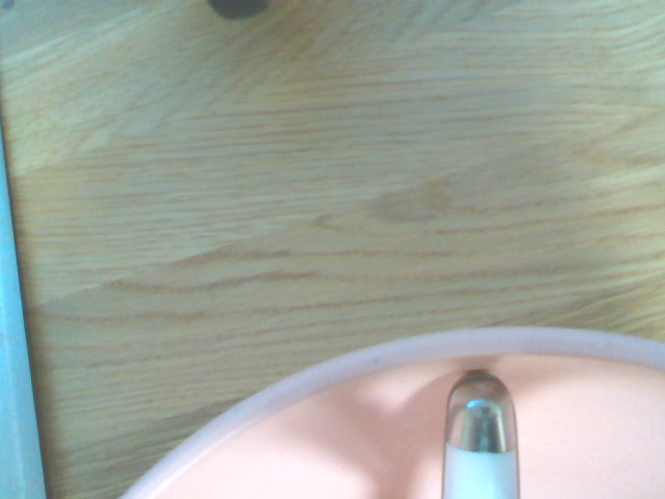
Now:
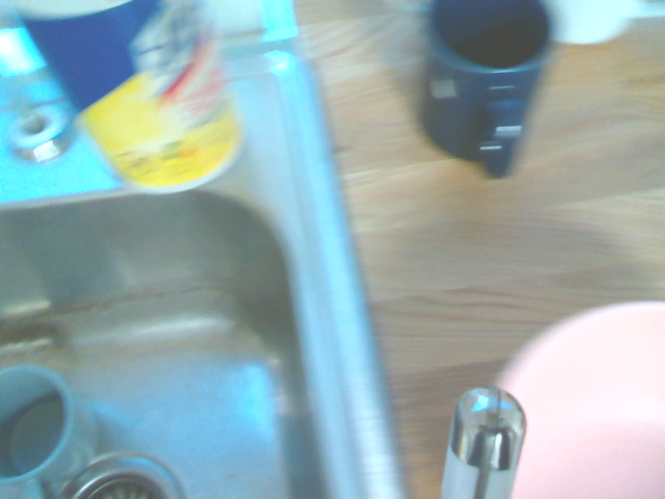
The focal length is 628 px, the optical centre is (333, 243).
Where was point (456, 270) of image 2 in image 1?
[199, 219]
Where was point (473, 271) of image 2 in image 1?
[230, 217]
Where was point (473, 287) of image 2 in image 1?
[228, 249]
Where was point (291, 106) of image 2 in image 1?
out of view
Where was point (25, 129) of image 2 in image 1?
out of view
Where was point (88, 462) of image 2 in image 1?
out of view
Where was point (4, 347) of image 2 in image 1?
out of view
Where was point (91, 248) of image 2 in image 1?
out of view
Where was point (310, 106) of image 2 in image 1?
out of view
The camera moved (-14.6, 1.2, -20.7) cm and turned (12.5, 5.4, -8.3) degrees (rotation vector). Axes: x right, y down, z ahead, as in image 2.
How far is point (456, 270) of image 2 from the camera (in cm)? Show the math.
In image 1: (199, 219)
Lens distortion: small
With the camera's turn undone = (199, 219) rotated by (-12.5, -5.4, 8.3) degrees = (129, 334)
Disparity in x = 129 - 456 = -327 px
Pixels from centre = 129 - 333 = -204 px
Depth = (focal length * move right - pixels from centre * move ahead) / disparity = (628 * (-14.6) - (-204) * (-20.7)) / (-327) = (-9168.8 - 4222.8) / (-327) = -13391.6 / (-327) = 41.0 cm
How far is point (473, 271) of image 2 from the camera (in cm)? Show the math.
In image 1: (230, 217)
Lens distortion: small
With the camera's turn undone = (230, 217) rotated by (-12.5, -5.4, 8.3) degrees = (161, 336)
Disparity in x = 161 - 473 = -312 px
Pixels from centre = 161 - 333 = -172 px
Depth = (focal length * move right - pixels from centre * move ahead) / disparity = (628 * (-14.6) - (-172) * (-20.7)) / (-312) = (-9168.8 - 3560.4) / (-312) = -12729.2 / (-312) = 40.8 cm
